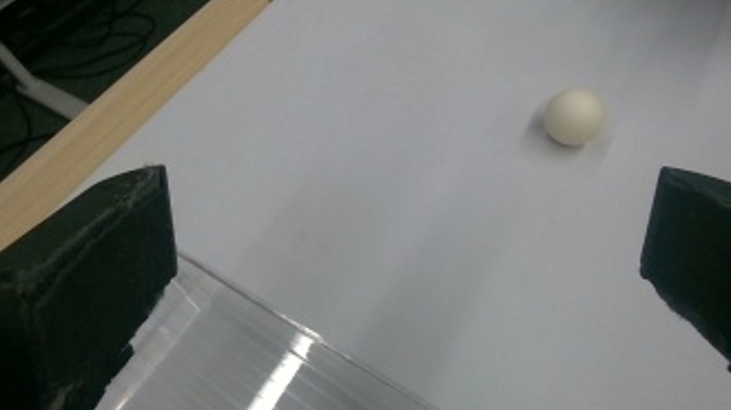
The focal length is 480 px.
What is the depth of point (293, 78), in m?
0.438
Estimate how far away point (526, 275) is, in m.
0.302
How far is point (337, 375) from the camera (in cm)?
28.1
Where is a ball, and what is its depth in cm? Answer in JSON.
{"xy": [574, 118], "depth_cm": 32.7}
